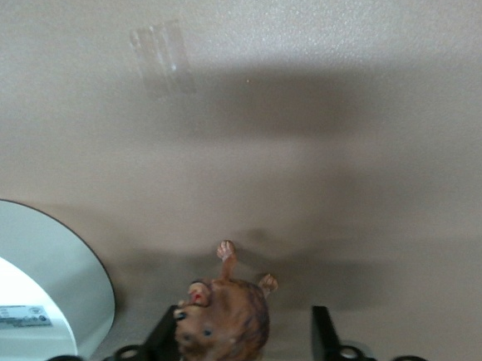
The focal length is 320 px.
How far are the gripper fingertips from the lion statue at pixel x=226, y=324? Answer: Close to 58 mm.
